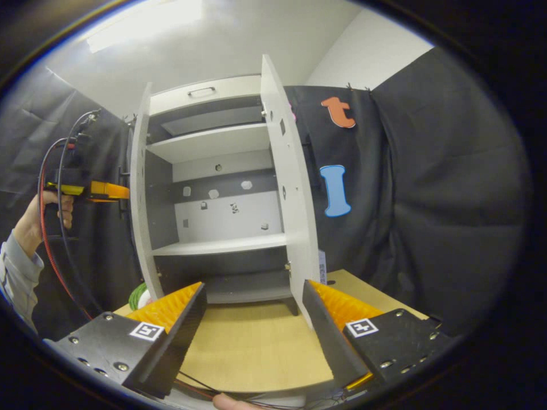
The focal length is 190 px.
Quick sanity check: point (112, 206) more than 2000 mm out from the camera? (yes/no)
no
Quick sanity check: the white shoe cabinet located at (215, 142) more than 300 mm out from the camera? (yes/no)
yes
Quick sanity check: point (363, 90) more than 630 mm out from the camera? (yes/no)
yes
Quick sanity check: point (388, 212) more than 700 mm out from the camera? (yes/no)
yes
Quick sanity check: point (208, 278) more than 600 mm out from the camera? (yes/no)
yes
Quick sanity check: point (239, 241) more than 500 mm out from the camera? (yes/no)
yes
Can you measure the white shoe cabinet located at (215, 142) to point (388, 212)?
985 mm
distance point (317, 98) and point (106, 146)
1445 mm
